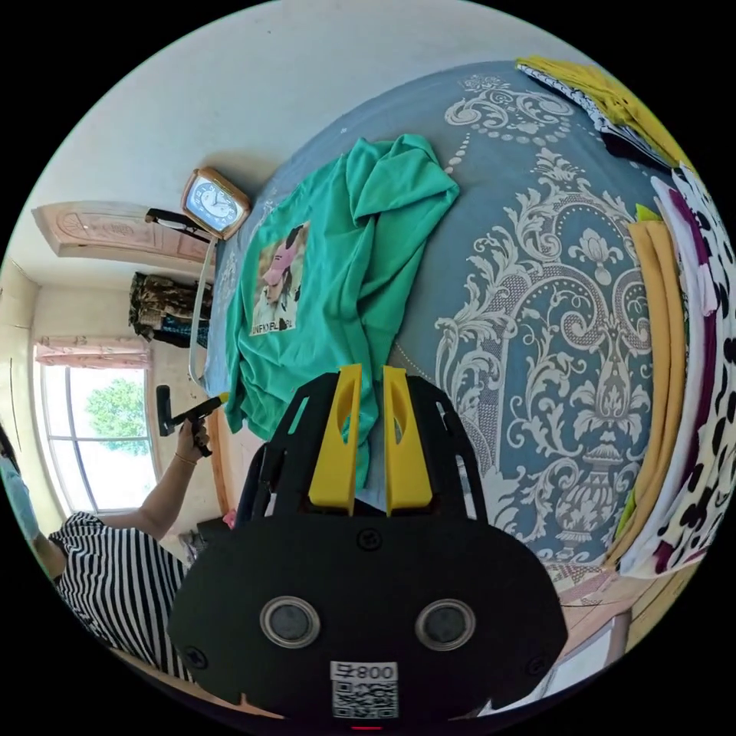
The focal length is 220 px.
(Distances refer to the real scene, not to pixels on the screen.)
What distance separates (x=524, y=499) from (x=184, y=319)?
2877mm

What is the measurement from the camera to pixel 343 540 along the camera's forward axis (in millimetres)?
44

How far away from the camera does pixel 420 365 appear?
0.853 ft

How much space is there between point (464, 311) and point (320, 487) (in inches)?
9.10

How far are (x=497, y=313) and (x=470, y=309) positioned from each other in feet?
0.10

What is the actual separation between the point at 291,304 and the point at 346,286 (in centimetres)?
23.6

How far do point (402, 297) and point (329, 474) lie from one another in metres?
0.24

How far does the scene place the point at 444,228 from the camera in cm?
23.8

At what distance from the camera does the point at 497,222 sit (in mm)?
194

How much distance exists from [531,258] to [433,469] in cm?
24.4

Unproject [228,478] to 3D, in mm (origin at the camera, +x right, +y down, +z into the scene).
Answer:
(-2266, 1662, 2735)

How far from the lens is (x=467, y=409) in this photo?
0.22 metres

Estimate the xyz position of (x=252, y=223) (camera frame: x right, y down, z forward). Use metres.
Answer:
(-0.512, -0.648, 0.710)

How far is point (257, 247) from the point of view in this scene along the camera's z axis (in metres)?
0.58

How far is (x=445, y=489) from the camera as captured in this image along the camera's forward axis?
61mm

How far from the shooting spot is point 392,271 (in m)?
0.27

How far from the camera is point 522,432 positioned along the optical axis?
18.2 centimetres

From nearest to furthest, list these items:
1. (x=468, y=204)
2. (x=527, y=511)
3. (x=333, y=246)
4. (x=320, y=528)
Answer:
1. (x=320, y=528)
2. (x=527, y=511)
3. (x=468, y=204)
4. (x=333, y=246)

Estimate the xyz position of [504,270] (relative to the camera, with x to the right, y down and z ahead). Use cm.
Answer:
(14.8, -11.5, 19.5)

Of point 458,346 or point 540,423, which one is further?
point 458,346

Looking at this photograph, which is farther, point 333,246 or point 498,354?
point 333,246

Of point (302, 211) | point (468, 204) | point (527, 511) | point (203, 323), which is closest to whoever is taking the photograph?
point (527, 511)

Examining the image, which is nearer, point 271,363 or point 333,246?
point 333,246
